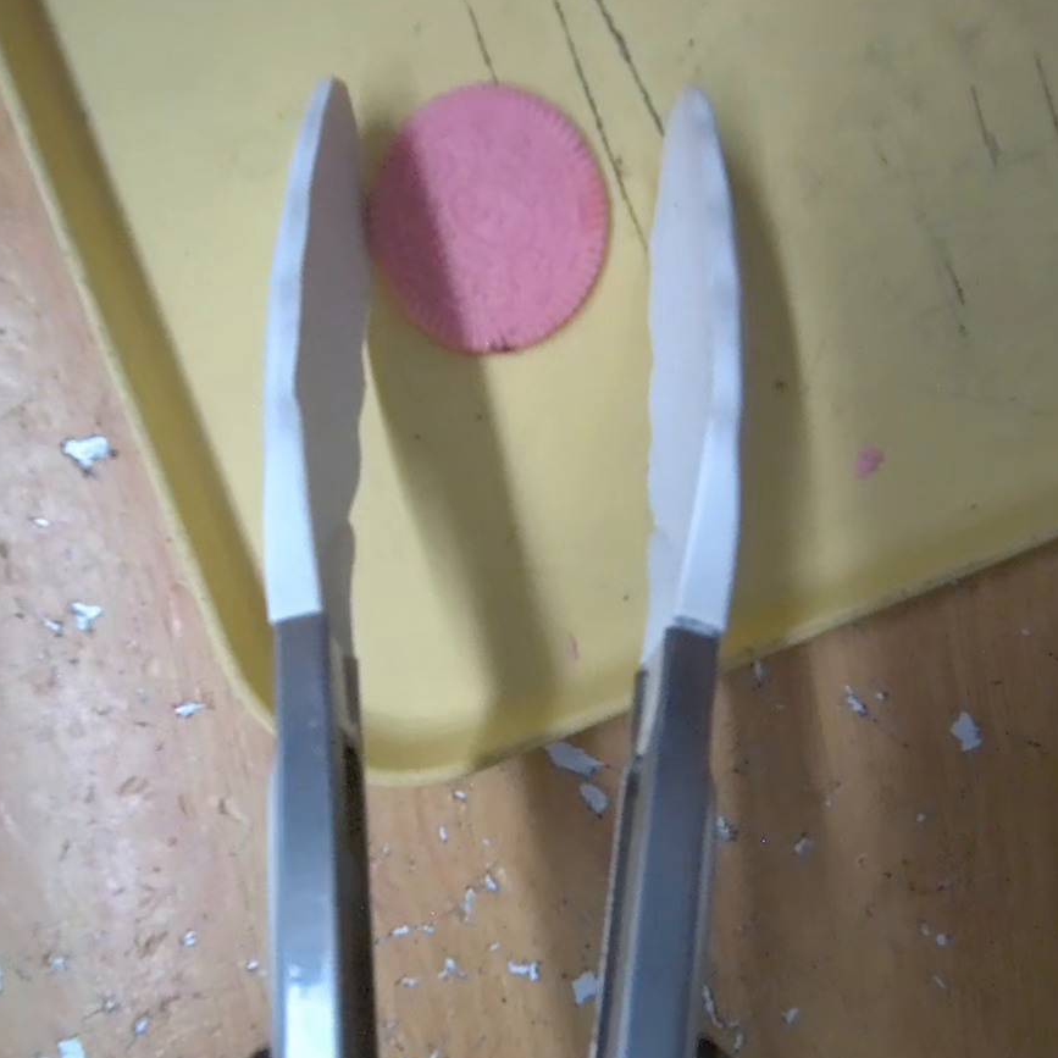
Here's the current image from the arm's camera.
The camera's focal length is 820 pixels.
<question>Am I right that the pink cookie near (485, 203) is wider than 2.1 centimetres?</question>
<answer>yes</answer>
<question>How far is the pink cookie near (485, 203) from where the picture was taken, in centimeters?</question>
<answer>14.8</answer>
